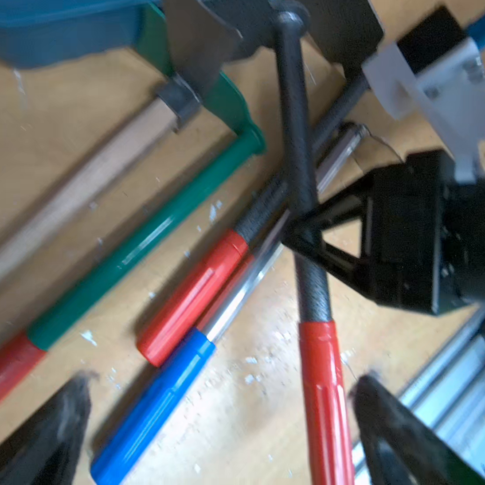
In this image, is the red grip seen at (194, 295) narrower than 0.04 m?
yes
What is the length of the red grip seen at (194, 295) at its widest or tallest, whichever is longer? No need to be exact. Tell me briefly.
Roughly 0.11 m at its longest.
Guess how far the blue grip seen at (162, 397) is from the lens. No need to be exact. Tell me briefly.
0.21 m.
